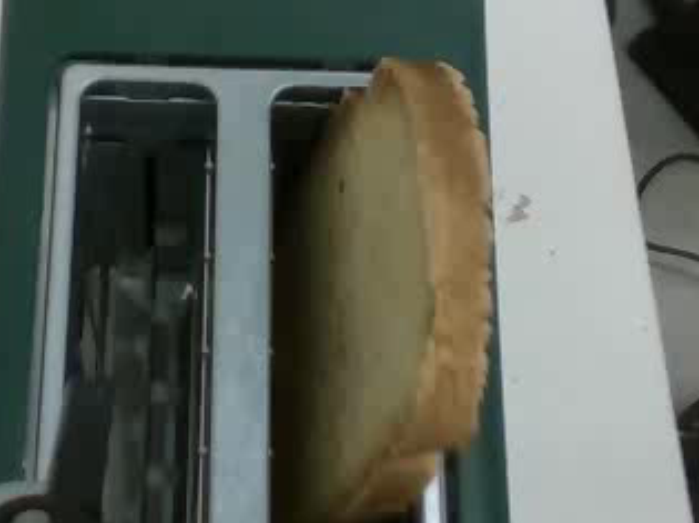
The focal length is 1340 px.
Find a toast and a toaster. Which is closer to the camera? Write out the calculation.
Toast: pixel (398, 291), depth ≈ 29.0 cm
Toaster: pixel (231, 5), depth ≈ 34.9 cm
Compare the depths: 29.0 < 34.9
Closer to the camera: toast
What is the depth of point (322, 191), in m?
0.353
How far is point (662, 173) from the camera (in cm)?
114.8
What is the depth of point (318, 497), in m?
0.326
